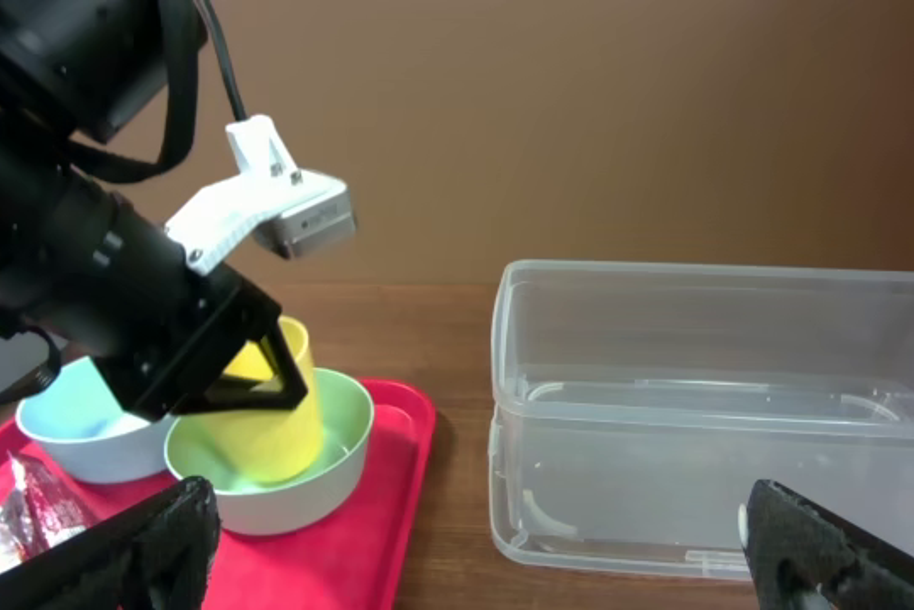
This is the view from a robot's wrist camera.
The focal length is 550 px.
Q1. Should the gripper go down or up in the frame to widen its gap from the red wrapper near (48, 515)?
A1. up

Q2. In the photo, do the fingertips sit to the right or to the left of the cup near (269, 441)?
A2. right

Q3. To get to the red wrapper near (48, 515), must the cup near (269, 441) move right or left in the picture?
A3. left

Q4. Determine whether a 280 mm forward translation of the gripper moves the fingertips beyond the point level with the red wrapper near (48, 515).
A4. Yes.

